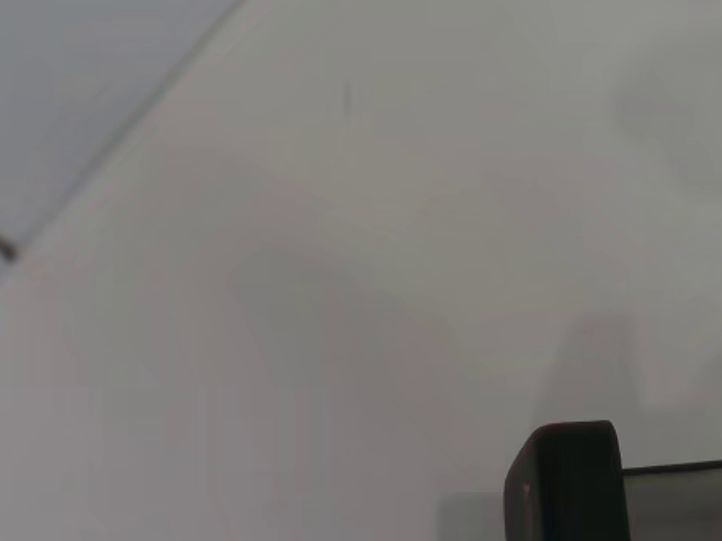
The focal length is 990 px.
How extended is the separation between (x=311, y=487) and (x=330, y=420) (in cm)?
2.5

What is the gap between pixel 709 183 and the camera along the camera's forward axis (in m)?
0.365

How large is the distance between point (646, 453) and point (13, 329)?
25.7 centimetres

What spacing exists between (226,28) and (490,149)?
5.19 inches

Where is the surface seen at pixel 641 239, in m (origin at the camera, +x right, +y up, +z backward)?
(0.102, 0.011, -0.363)

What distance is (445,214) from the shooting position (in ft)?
1.265

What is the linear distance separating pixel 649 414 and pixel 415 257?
10.3 cm

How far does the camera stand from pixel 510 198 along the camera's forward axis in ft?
1.250

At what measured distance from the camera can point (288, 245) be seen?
397 mm

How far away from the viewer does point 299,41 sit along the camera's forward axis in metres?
0.431

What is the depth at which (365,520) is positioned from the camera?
34.9 centimetres

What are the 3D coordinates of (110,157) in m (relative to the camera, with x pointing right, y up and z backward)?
(-0.108, 0.049, -0.430)

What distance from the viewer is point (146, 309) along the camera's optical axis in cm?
40.4

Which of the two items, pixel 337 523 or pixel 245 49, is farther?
pixel 245 49

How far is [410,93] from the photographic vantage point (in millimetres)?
409

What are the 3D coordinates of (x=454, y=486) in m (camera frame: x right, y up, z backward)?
(0.033, -0.075, -0.346)

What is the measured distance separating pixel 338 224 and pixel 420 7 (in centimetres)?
10.2

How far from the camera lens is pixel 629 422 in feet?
1.116

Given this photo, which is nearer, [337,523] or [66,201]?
[337,523]
